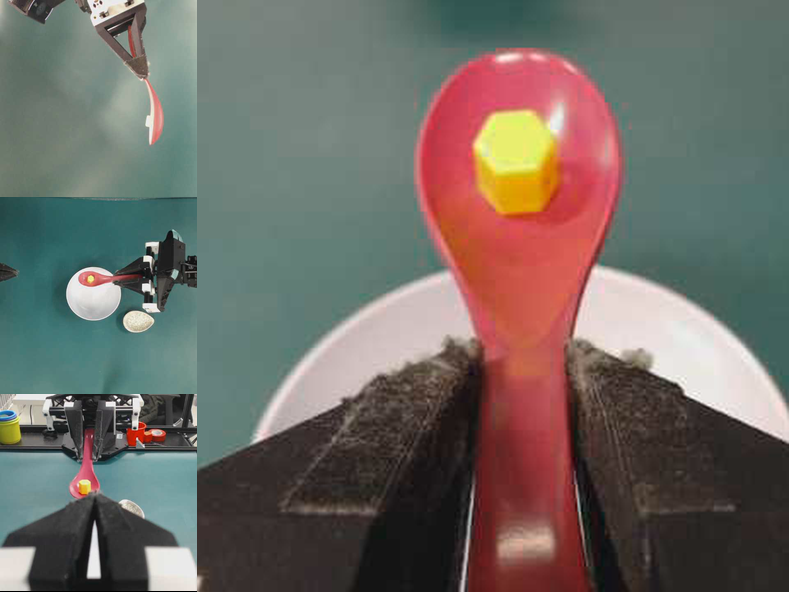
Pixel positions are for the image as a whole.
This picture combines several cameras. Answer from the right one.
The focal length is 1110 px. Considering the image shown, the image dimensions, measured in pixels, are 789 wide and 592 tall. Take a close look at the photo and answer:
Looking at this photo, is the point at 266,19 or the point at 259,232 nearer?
the point at 259,232

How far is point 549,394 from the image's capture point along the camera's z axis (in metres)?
0.159

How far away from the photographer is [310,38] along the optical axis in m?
0.540

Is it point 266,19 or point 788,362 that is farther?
point 266,19

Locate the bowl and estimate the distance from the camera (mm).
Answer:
(704, 345), 348 mm

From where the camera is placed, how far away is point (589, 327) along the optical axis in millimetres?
368

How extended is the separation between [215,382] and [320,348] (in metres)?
0.084

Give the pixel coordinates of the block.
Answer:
[516, 161]

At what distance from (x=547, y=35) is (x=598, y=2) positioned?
1.33 inches

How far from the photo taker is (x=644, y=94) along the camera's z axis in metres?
0.492

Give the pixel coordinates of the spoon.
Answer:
[520,251]

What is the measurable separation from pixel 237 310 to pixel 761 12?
0.276 meters

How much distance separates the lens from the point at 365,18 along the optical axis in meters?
0.546

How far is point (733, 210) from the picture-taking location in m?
0.444

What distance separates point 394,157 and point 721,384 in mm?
199

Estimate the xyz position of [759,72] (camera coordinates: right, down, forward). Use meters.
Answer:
(0.119, -0.100, 0.493)

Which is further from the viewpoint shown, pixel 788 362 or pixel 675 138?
pixel 675 138

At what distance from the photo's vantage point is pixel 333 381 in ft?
1.145

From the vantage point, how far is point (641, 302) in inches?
14.06

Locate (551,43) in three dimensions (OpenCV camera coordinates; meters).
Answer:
(0.027, -0.117, 0.519)
